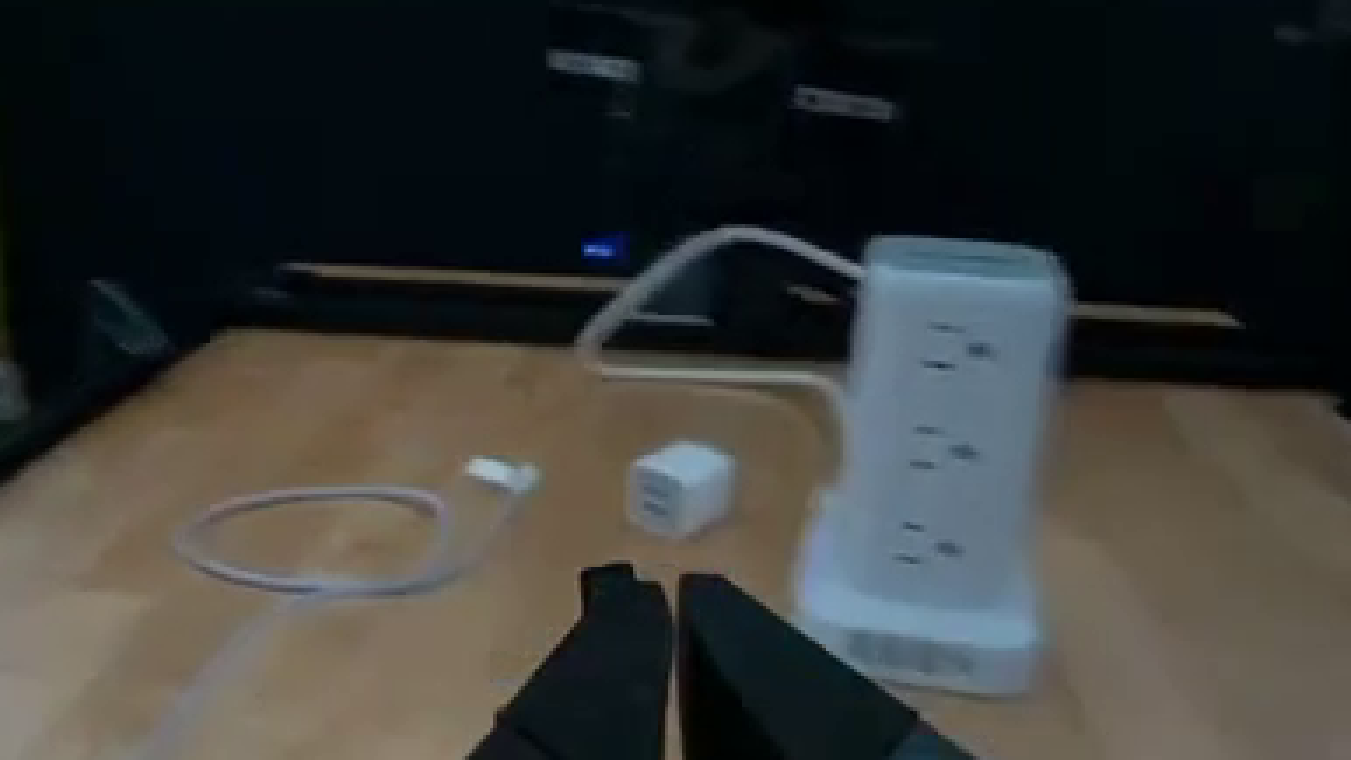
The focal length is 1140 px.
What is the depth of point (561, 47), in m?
0.588
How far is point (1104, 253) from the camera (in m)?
1.048
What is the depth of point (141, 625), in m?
0.442
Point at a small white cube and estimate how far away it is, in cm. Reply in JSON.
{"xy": [680, 478], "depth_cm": 51.6}
